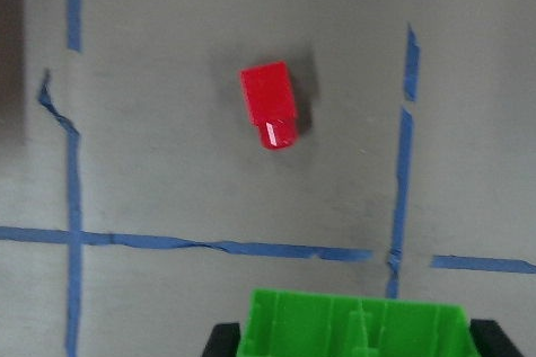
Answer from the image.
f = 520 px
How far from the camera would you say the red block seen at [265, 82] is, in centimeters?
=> 34.3 cm
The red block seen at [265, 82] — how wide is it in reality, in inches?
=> 1.2 in
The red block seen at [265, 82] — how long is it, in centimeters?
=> 5.7 cm
